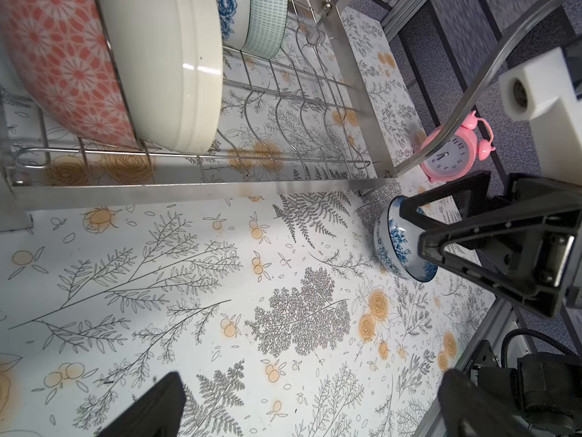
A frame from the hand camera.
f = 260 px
sideways move needed to align with the pink patterned bowl at <65, 74>? 4.5 inches left
In the gripper's camera frame: up or down to point at the pink patterned bowl at <65, 74>? Up
Tell me the distance between the camera and the pink patterned bowl at <65, 74>. Around 4.9 inches
Fingertips: closer than 3 inches to the cream bowl at <174, 74>? Nope
